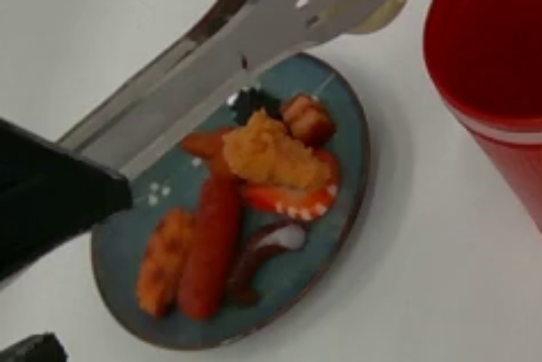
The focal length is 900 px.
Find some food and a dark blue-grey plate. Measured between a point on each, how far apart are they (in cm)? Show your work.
Food: pixel (168, 248), depth ≈ 57.0 cm
Dark blue-grey plate: pixel (168, 186), depth ≈ 61.9 cm
Difference in the image plane ≈ 4.2 cm
Depth difference = 61.9 - 57.0 = 4.9 cm
Straight-line distance = sqrt(difference in the image plane^2 + depth difference^2) = sqrt(4.2^2 + 4.9^2) = 6.5 cm
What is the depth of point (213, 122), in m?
0.62
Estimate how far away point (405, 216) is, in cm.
52.9
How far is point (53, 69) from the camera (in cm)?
75.6
